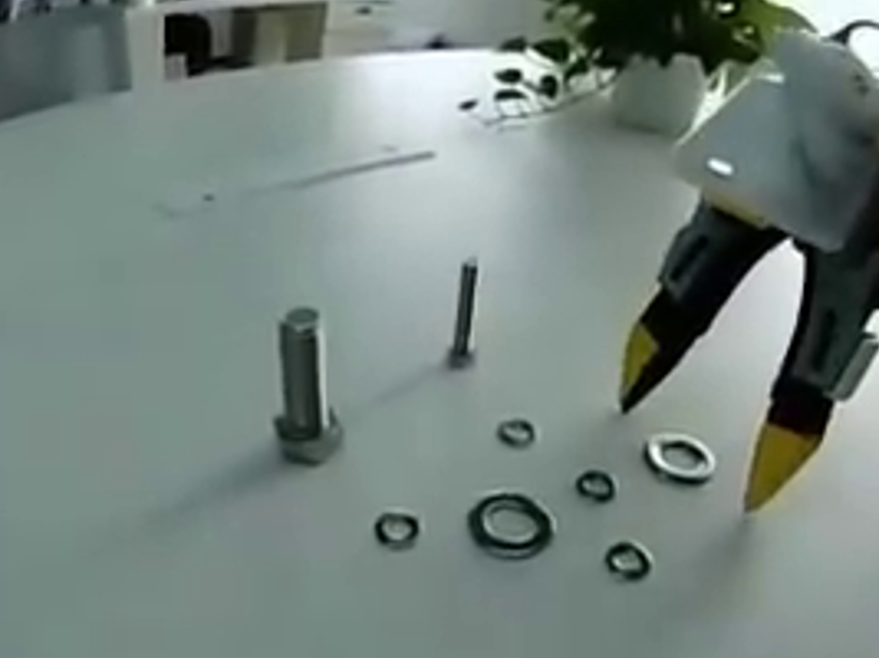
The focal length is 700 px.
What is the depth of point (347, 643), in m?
0.231
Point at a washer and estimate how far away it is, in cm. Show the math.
Position in the image: (502, 505)
Edge pixels: (469, 524), (554, 524)
Apparent size = 554 - 469 = 85 px
Physical size ≈ 3.6 cm
Depth = focal length · physical size / apparent size = 700 · 3.6 / 85 = 29.6 cm
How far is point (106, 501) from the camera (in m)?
0.257
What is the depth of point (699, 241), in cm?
30.4
